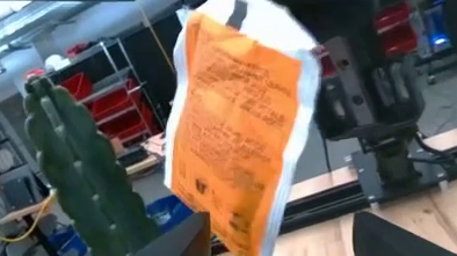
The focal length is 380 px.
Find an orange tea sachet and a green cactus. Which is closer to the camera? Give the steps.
Orange tea sachet: at (237, 128), depth ≈ 11.2 cm
Green cactus: at (85, 180), depth ≈ 31.6 cm
Comparison: 11.2 < 31.6
Answer: orange tea sachet
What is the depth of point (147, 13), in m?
4.798
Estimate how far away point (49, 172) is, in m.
0.315
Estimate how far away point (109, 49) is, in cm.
475.6
